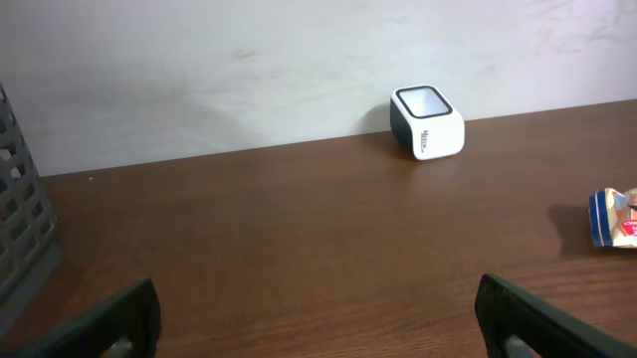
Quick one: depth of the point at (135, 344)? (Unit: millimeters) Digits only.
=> 84
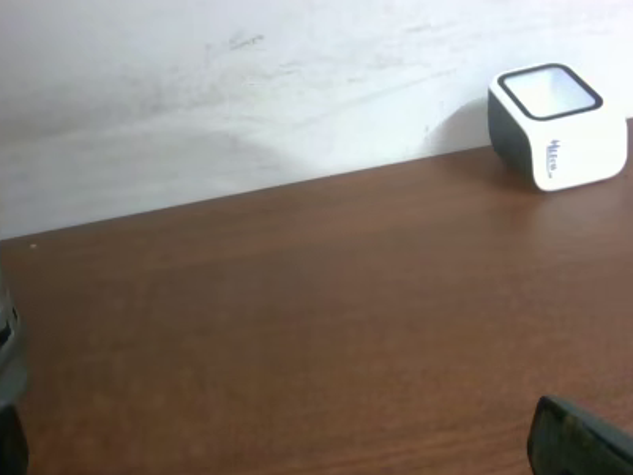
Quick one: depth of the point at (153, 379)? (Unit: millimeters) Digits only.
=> 367
